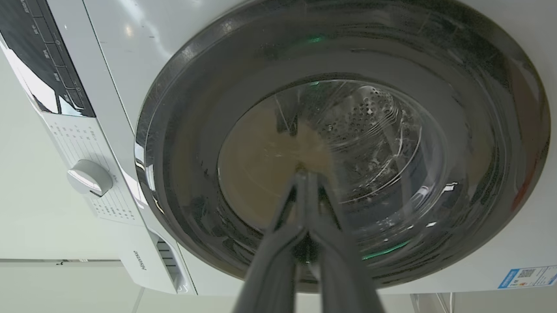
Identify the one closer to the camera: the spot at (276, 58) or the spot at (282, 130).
The spot at (276, 58)

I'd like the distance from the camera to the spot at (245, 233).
Roughly 0.500 m

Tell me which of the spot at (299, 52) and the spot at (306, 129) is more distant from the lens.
The spot at (306, 129)

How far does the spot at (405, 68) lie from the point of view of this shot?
Roughly 0.313 m

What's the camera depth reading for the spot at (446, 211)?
Roughly 0.445 m

